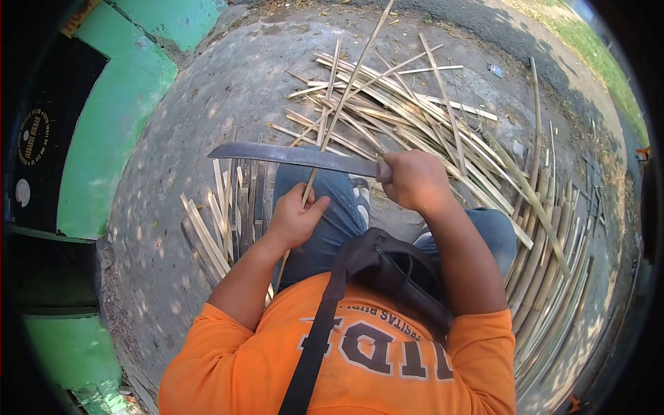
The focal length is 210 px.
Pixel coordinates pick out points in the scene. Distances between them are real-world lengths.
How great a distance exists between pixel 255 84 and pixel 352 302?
3.765ft

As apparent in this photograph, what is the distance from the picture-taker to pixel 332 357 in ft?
0.648

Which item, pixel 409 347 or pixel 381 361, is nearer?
pixel 381 361

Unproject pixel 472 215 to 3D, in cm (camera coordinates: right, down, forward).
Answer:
(27.7, 0.8, 35.7)

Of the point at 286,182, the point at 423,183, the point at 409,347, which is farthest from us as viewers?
the point at 286,182

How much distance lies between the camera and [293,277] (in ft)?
1.353

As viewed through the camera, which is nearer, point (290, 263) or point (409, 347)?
point (409, 347)

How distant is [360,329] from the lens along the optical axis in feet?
0.864

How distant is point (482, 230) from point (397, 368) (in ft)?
0.929

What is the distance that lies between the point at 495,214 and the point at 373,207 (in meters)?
0.476

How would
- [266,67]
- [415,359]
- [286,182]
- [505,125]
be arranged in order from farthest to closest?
[266,67]
[505,125]
[286,182]
[415,359]

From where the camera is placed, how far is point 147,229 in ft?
2.762

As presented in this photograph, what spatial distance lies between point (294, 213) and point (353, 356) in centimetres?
22.5

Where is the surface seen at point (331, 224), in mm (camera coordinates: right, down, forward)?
(-3, 25, 407)

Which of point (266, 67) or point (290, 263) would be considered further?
point (266, 67)

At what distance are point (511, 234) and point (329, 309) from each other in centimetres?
37.1

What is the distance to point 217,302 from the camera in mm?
292

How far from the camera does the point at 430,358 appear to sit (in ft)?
0.684

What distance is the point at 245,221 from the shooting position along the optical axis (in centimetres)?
78.6

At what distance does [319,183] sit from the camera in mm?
399

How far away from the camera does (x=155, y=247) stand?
0.829 m

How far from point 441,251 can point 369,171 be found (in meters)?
0.167

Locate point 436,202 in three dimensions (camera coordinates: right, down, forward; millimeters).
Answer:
(148, -13, 280)
